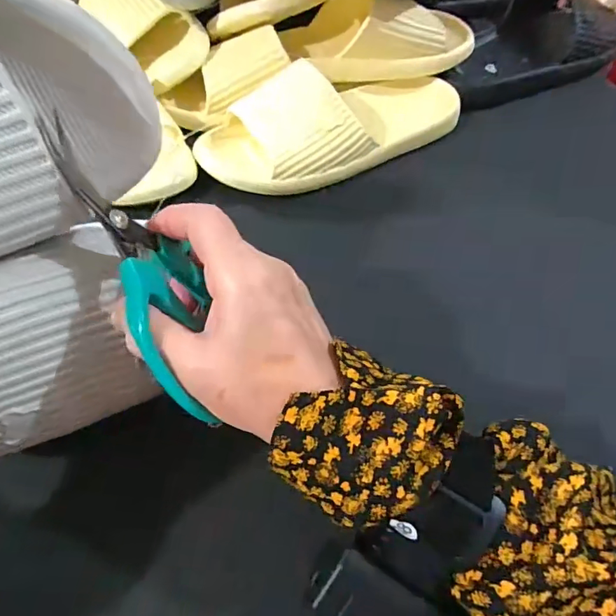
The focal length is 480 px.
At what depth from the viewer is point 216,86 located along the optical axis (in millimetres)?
438

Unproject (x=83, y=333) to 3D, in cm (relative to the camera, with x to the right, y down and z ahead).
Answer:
(-11.0, 1.3, 23.5)

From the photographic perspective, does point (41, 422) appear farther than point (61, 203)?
Yes

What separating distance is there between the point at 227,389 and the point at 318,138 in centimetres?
26.6

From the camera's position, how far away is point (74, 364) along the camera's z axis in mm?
237

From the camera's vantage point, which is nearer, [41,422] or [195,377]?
[195,377]

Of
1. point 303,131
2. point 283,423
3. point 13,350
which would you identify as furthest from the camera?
point 303,131

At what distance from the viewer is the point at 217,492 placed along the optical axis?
0.265 metres

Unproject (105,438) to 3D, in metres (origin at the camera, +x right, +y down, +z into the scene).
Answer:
(-0.114, 0.073, 0.272)

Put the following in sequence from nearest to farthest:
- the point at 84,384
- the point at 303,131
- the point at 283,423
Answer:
1. the point at 283,423
2. the point at 84,384
3. the point at 303,131

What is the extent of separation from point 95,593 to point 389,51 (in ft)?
1.528

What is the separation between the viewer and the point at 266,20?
1.498 ft

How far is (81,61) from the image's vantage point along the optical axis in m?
0.214

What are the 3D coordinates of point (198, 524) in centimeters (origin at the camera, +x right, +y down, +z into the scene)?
(-5.9, 11.6, 25.9)

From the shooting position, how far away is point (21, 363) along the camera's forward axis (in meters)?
0.221

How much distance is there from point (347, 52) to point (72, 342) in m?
0.360

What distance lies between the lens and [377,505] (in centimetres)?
19.1

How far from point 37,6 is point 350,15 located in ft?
1.216

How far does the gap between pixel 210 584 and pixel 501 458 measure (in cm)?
15.9

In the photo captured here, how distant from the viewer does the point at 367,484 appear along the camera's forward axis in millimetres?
191

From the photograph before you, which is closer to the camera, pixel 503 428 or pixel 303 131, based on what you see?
pixel 503 428

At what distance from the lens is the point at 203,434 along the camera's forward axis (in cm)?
27.3

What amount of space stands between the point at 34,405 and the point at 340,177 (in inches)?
11.43
